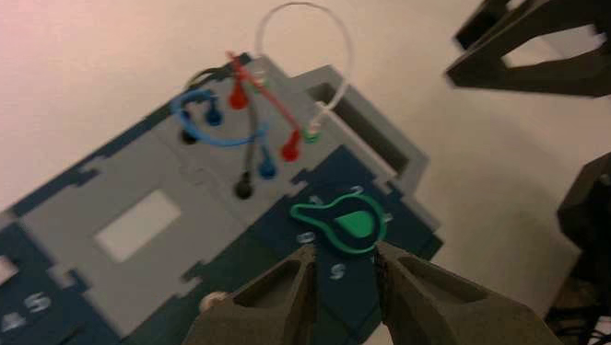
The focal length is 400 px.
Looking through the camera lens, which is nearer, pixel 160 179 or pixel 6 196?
pixel 160 179

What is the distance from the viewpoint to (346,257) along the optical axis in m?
0.276

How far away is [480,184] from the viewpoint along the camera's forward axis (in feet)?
1.418

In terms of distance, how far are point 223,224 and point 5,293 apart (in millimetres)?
131

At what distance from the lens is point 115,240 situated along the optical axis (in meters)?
0.258

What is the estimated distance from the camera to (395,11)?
510mm

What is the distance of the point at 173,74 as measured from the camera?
411mm

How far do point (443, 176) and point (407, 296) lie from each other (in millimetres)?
346

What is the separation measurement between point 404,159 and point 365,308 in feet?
0.410

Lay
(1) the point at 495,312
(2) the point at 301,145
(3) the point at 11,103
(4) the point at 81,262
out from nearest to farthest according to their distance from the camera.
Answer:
1. (1) the point at 495,312
2. (4) the point at 81,262
3. (2) the point at 301,145
4. (3) the point at 11,103

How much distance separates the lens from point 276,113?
1.036 ft

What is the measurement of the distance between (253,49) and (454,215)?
0.279m

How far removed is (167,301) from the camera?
0.817 feet

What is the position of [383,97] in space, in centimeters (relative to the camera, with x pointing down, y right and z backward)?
(-8.5, 8.9, -45.3)

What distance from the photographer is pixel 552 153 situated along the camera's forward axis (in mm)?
471

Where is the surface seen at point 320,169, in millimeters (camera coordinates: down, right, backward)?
(-2, 12, -304)

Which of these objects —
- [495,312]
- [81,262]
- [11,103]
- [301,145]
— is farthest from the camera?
[11,103]

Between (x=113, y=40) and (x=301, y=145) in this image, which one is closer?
(x=301, y=145)

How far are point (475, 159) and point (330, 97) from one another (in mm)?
204

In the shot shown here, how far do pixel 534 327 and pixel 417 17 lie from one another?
507mm

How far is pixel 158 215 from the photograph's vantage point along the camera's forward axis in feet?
0.883

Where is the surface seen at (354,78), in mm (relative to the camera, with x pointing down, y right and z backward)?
(-106, 56, -454)

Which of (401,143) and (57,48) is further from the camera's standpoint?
(57,48)
